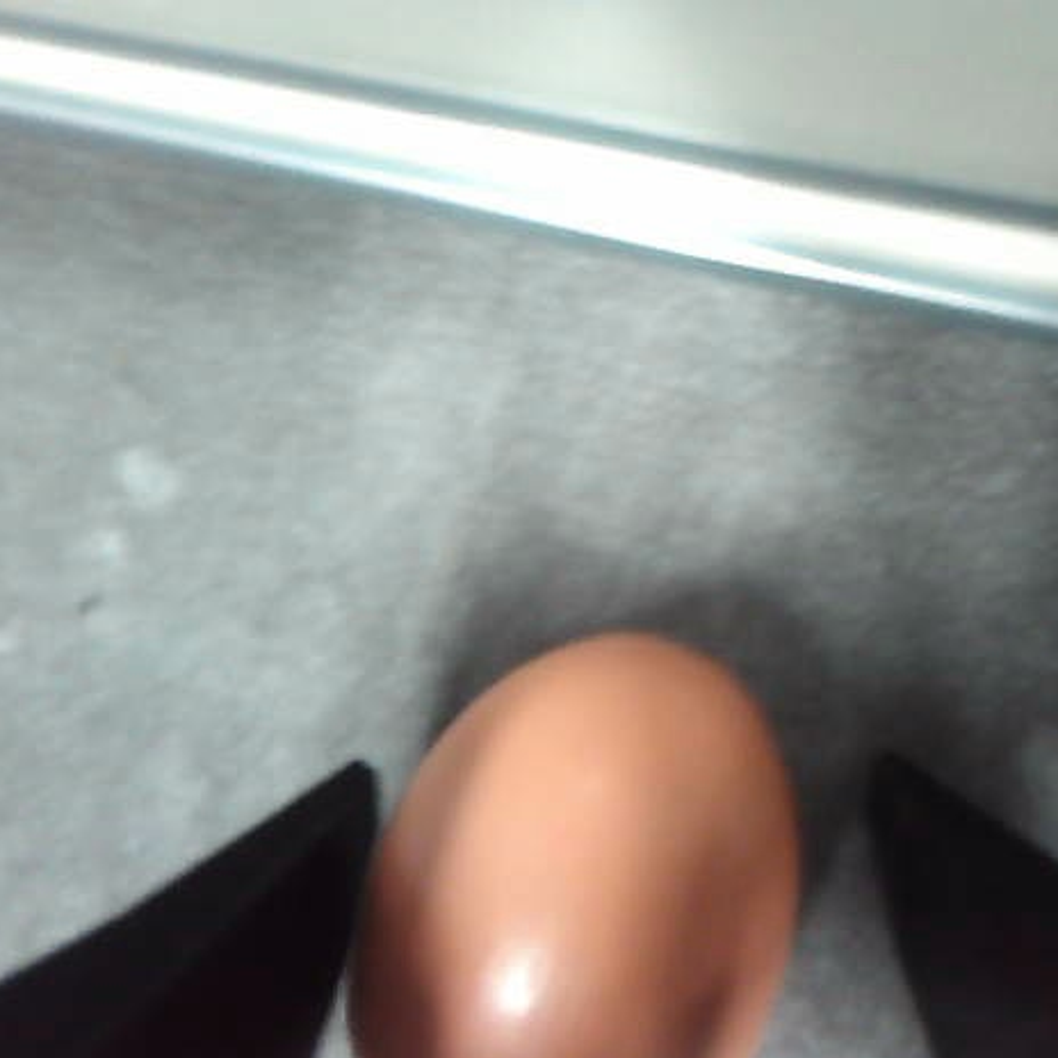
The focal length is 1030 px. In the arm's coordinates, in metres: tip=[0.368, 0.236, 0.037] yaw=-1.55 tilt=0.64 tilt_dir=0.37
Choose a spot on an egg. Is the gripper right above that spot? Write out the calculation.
Egg: pixel (584, 894)
Where the gripper would land: (628, 791)
Gap right in the picture: about 0.004 m
Gap up in the picture: about -0.008 m
Picture right, in the arm's axes = (cos(yaw), sin(yaw)) = (cos(-1.55), sin(-1.55)) = (0.021, -1.000)
Picture up, in the arm's axes = (-sin(yaw), cos(yaw)) = (1.000, 0.021)
Move = gap right * picture right + gap up * picture up = 0.004 * (0.021, -1.000) + (-0.008) * (1.000, 0.021) = (-0.008, -0.004) m
Target = tip + move = (0.368, 0.236) + (-0.008, -0.004) = (0.360, 0.232) m
Distance to move = sqrt((-0.008)^2 + (-0.004)^2) = 0.009 m
Lined up (within 0.02 m)? 0.009 < 0.02, so yes
